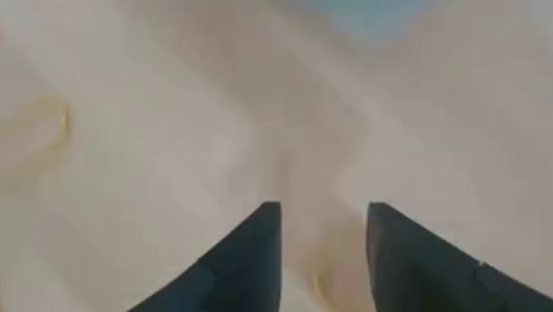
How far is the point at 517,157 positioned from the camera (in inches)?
10.07

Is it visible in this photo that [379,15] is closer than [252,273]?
No

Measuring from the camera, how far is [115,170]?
273 mm

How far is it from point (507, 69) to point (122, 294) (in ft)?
0.827

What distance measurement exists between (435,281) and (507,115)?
0.711ft

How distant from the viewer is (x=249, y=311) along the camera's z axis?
76mm

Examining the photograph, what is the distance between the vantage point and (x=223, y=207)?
0.263 metres

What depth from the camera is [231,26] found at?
289 mm

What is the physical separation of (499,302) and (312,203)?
194mm

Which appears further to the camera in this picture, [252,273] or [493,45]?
[493,45]

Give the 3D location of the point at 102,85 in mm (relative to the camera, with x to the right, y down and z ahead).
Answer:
(-107, -43, 287)

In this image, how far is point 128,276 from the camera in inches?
10.14

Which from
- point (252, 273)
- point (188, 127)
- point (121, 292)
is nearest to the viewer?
point (252, 273)

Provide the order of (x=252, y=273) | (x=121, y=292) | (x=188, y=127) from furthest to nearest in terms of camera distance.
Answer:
(x=188, y=127), (x=121, y=292), (x=252, y=273)

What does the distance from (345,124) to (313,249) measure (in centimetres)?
7.3

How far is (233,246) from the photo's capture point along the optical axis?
84 mm

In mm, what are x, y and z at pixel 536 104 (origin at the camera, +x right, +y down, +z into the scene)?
(147, -29, 262)

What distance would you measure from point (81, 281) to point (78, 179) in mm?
58

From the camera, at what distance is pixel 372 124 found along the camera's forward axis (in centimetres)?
26.7

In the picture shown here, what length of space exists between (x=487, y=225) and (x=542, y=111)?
0.240ft

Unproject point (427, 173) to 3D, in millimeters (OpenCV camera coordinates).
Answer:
(84, 10, 258)

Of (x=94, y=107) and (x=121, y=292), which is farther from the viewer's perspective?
(x=94, y=107)

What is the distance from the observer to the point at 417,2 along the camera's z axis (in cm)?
28.2
